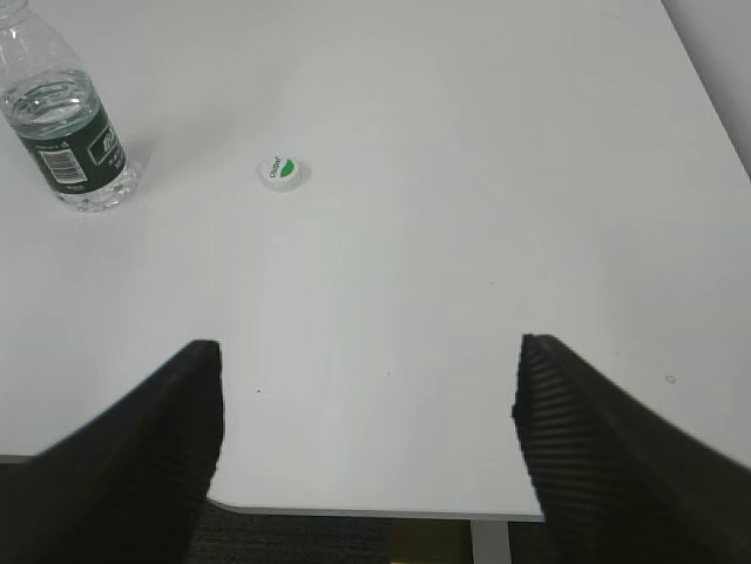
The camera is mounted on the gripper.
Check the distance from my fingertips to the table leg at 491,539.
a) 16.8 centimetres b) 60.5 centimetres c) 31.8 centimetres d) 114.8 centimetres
c) 31.8 centimetres
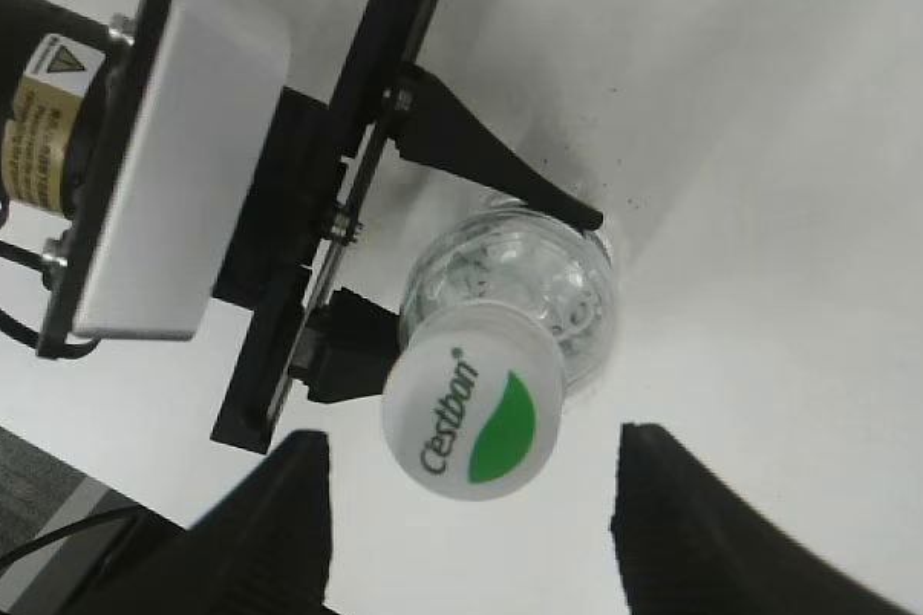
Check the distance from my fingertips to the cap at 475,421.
1.2 centimetres
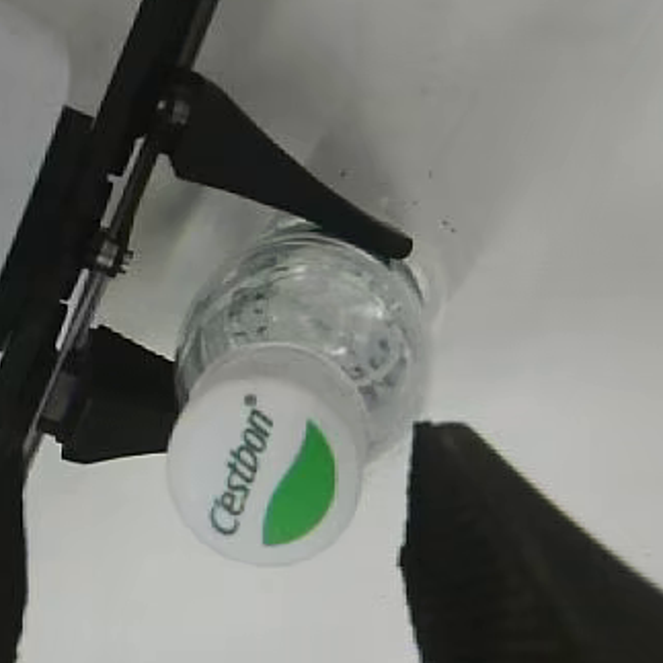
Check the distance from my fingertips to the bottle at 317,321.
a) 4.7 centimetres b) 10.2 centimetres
b) 10.2 centimetres
